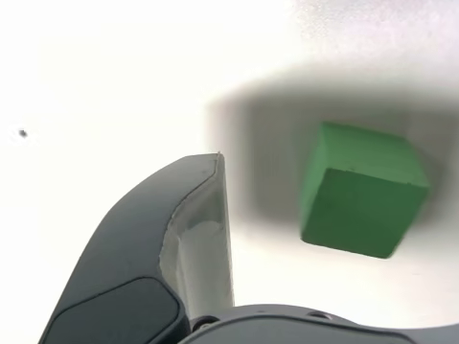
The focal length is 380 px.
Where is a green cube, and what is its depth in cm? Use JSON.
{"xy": [364, 187], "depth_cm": 14.3}
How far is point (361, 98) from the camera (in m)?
0.16
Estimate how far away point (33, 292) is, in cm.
29.6
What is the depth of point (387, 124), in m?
0.17
